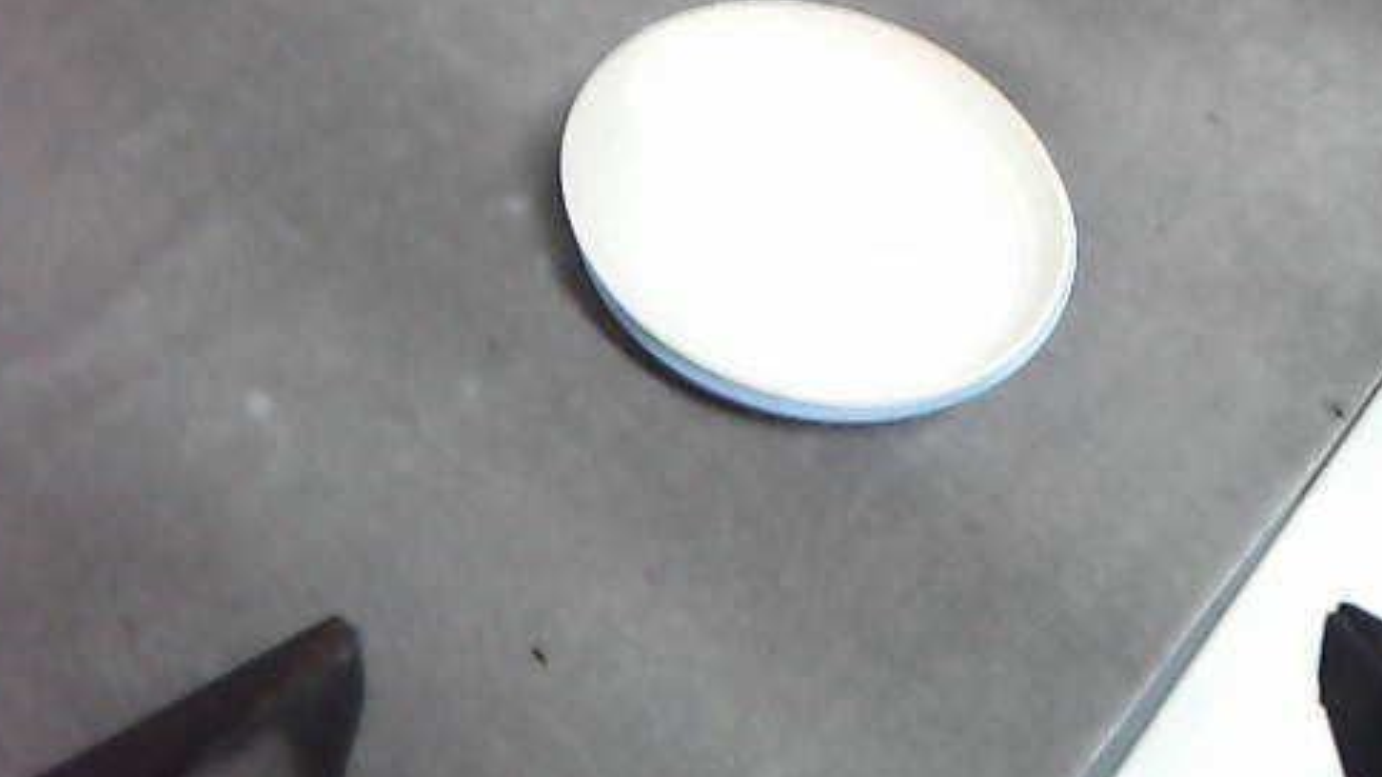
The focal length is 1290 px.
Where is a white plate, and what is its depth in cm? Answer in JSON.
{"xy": [820, 207], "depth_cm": 52.8}
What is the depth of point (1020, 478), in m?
0.481
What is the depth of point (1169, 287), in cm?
54.7
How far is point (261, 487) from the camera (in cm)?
43.3
